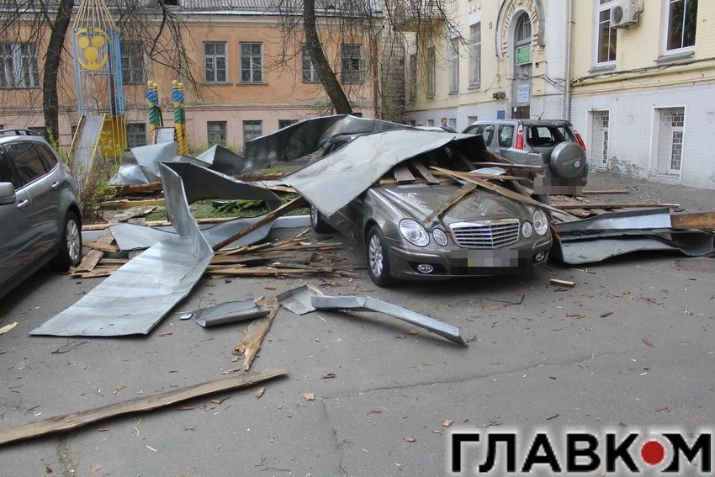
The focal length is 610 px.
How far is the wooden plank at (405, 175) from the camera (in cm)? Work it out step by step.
Edge pixels: (393, 177), (414, 177)
Physical size ≈ 26.2 cm
Apparent size = 414 - 393 = 21 px
Depth = focal length × physical size / apparent size = 610 × 26.2 / 21 = 761.0 cm
